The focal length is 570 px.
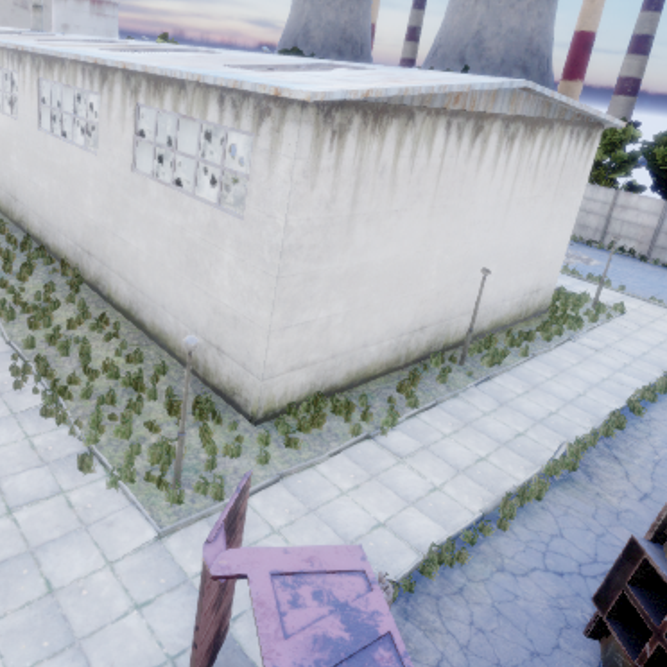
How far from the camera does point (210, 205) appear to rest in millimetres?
14193

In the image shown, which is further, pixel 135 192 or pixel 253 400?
pixel 135 192

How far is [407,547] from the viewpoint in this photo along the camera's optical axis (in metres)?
12.2

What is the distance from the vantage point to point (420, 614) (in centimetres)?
1095

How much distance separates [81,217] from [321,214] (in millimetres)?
10959

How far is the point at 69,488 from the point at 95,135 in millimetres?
35492

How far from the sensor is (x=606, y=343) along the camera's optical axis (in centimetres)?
2425

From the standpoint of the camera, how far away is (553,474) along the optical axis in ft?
50.0

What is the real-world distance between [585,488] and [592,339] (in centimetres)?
1049

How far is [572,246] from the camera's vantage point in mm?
38938

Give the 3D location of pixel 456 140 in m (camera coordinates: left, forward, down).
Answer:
(-3.36, 16.04, -5.44)

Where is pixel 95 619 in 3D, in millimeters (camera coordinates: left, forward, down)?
(3761, 9291, 4393)

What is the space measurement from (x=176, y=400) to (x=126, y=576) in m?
4.71

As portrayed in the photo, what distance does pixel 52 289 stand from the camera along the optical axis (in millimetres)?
18938

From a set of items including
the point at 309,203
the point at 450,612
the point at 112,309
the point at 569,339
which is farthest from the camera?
the point at 569,339

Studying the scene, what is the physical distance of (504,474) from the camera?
1511 cm

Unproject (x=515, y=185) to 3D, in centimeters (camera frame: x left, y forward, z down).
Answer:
(-593, 1965, -504)

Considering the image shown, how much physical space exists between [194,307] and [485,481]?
8.29m

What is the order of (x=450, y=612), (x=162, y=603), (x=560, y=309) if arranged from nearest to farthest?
(x=162, y=603), (x=450, y=612), (x=560, y=309)

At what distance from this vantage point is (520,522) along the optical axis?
13.7m

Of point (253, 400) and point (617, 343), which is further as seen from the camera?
point (617, 343)

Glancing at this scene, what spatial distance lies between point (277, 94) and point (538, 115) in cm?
1114
